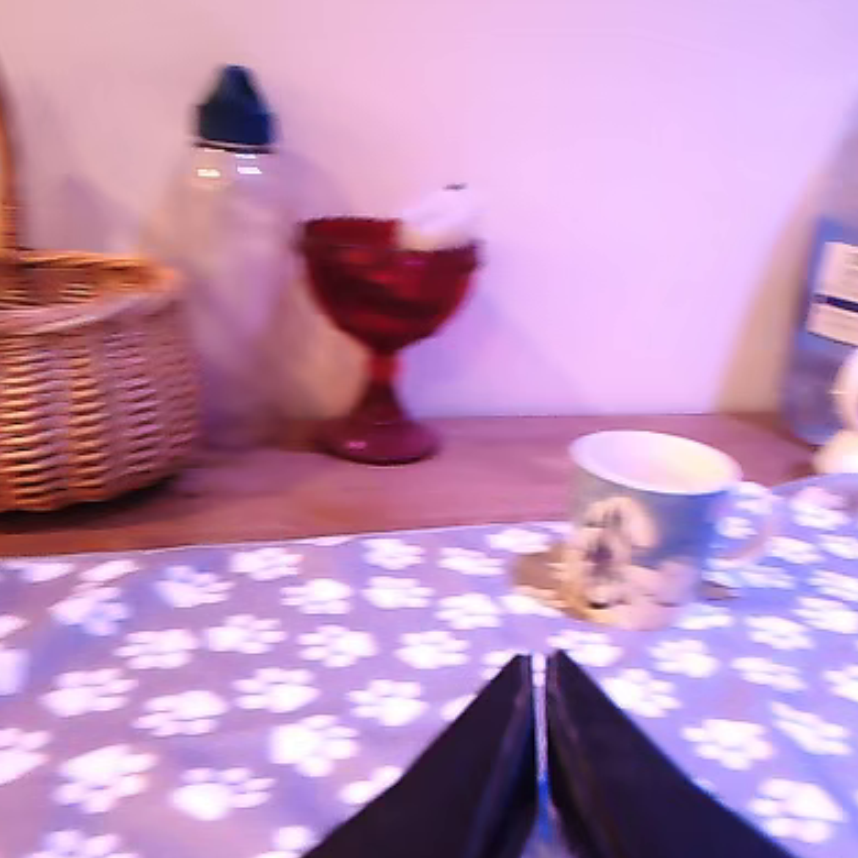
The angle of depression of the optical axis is 20°.
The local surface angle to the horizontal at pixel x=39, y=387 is 89°.
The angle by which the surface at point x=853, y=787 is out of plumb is 90°.
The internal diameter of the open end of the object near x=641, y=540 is 3.0 inches.
